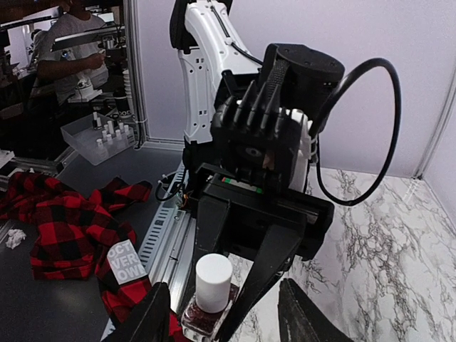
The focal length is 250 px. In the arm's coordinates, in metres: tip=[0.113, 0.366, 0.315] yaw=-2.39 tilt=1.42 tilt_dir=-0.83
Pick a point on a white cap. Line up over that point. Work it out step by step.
White cap: pixel (214, 267)
Going straight down, the gripper lands at: (224, 295)
Gap right in the picture ≈ -0.005 m
Gap up in the picture ≈ 0.008 m
Picture right, in the arm's axes = (cos(yaw), sin(yaw)) = (cos(-2.39), sin(-2.39)) = (-0.731, -0.683)
Picture up, in the arm's axes = (-sin(yaw), cos(yaw)) = (0.683, -0.731)
Move = gap right · picture right + gap up · picture up = -0.005 · (-0.731, -0.683) + 0.008 · (0.683, -0.731) = (0.009, -0.002) m
Goal = tip + move = (0.113, 0.366) + (0.009, -0.002) = (0.122, 0.364) m
Distance to move = √(0.009² + (-0.002)²) = 0.009 m
Already lined up (within 0.02 m)? 0.009 < 0.02, so yes
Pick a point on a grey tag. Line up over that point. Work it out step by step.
Grey tag: pixel (124, 261)
Going straight down, the gripper lands at: (224, 295)
Gap right in the picture ≈ -0.148 m
Gap up in the picture ≈ 0.165 m
Picture right, in the arm's axes = (cos(yaw), sin(yaw)) = (cos(-2.39), sin(-2.39)) = (-0.731, -0.683)
Picture up, in the arm's axes = (-sin(yaw), cos(yaw)) = (0.683, -0.731)
Move = gap right · picture right + gap up · picture up = -0.148 · (-0.731, -0.683) + 0.165 · (0.683, -0.731) = (0.221, -0.020) m
Goal = tip + move = (0.113, 0.366) + (0.221, -0.020) = (0.334, 0.346) m
Distance to move = √(0.221² + (-0.020)²) = 0.222 m
Already lined up (within 0.02 m)? 0.222 ≥ 0.02, so no
